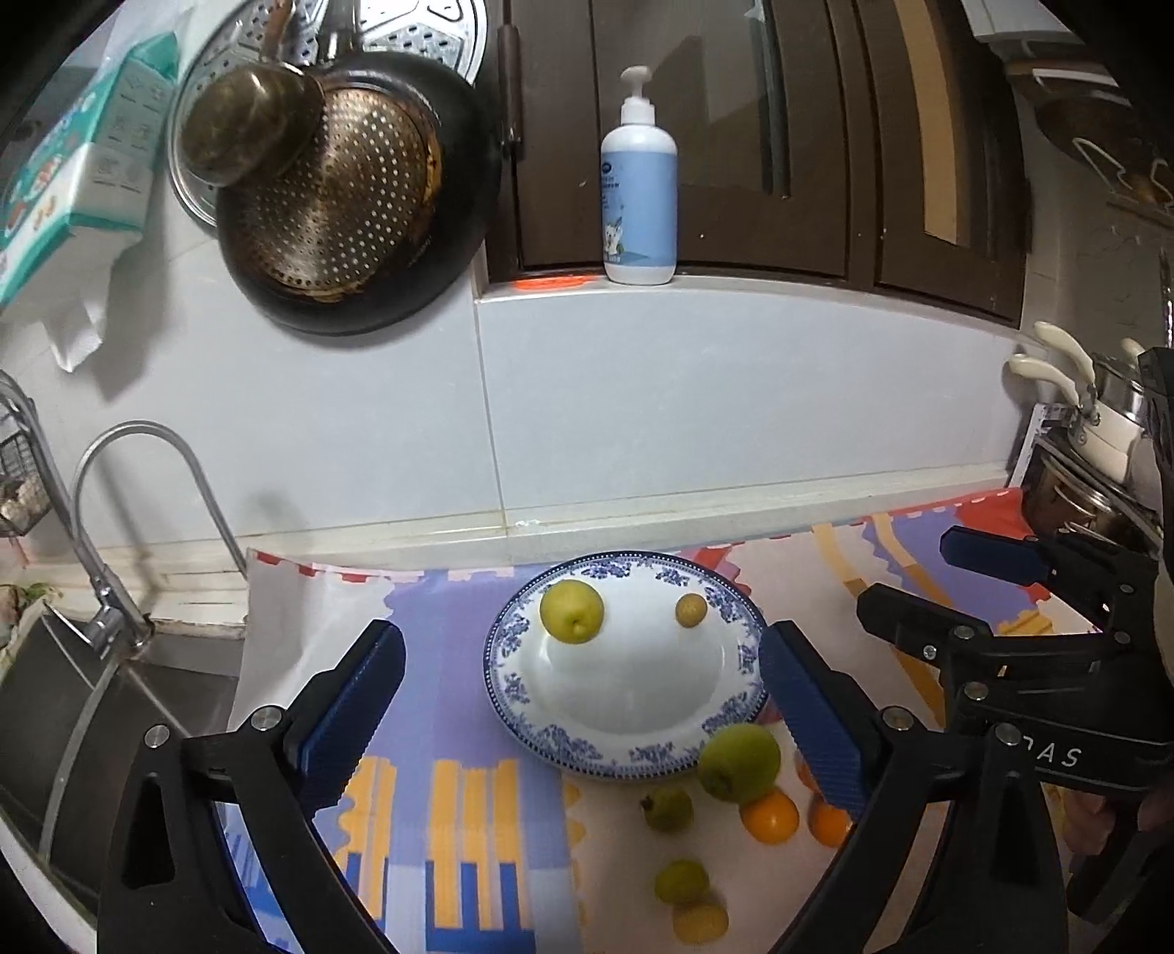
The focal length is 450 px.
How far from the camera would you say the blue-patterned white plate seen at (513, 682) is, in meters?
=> The depth is 0.305 meters.
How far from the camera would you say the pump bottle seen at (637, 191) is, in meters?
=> The depth is 0.277 meters.
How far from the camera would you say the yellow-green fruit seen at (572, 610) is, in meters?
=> The depth is 0.326 meters.
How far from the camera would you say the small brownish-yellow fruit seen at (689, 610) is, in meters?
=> The depth is 0.346 meters.
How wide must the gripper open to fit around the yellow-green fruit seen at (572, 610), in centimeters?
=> Somewhere near 4.9 centimeters.
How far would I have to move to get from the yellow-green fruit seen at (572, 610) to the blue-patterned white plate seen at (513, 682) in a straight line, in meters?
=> I'd say 0.069 meters.
